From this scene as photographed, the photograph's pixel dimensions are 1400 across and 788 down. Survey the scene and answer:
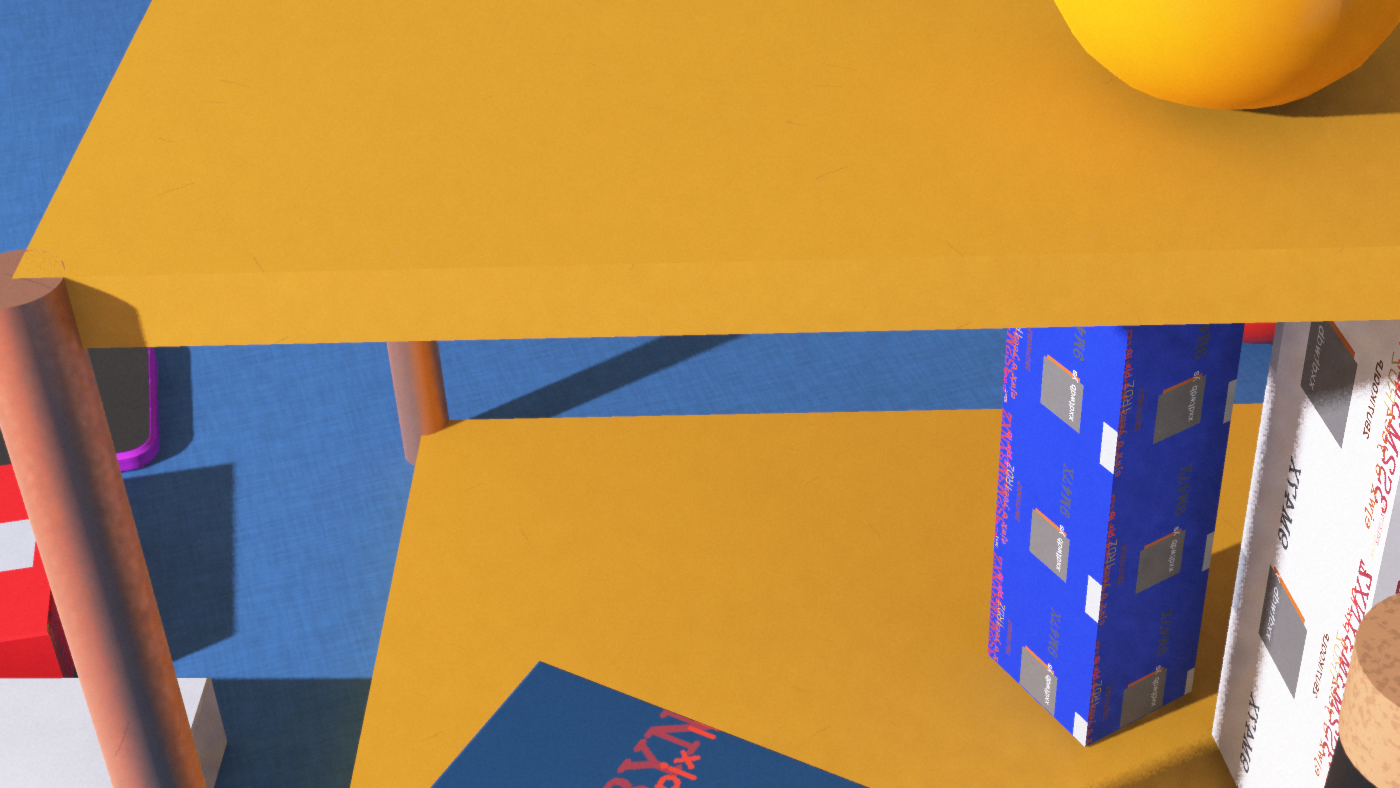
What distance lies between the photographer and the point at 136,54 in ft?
1.28

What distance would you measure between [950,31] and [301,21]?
0.12 metres

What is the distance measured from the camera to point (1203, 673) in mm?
599

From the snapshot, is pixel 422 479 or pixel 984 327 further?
pixel 422 479

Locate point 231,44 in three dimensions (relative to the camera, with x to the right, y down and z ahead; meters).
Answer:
(-0.089, -0.066, 0.393)

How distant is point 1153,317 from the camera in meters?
0.33

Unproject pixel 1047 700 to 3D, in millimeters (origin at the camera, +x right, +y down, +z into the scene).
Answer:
(98, 87, 587)

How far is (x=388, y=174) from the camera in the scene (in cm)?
35.3

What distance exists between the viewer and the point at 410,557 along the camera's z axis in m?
0.65

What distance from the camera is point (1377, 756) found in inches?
11.82

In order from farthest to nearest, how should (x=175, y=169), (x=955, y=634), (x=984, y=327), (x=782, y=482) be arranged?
(x=782, y=482) > (x=955, y=634) > (x=175, y=169) > (x=984, y=327)

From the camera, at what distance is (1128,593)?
549 millimetres

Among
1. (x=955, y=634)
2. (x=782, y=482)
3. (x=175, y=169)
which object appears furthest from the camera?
(x=782, y=482)

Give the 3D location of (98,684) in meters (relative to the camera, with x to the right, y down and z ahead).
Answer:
(-0.109, 0.053, 0.376)

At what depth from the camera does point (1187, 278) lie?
327 millimetres

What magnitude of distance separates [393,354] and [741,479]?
0.12 m

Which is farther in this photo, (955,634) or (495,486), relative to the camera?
(495,486)

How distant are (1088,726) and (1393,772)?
0.28 m

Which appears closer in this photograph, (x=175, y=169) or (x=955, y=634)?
(x=175, y=169)

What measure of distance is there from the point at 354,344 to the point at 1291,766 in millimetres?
390

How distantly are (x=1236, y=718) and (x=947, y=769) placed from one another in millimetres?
79

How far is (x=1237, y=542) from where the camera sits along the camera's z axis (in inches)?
25.34

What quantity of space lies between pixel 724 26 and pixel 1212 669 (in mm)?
295
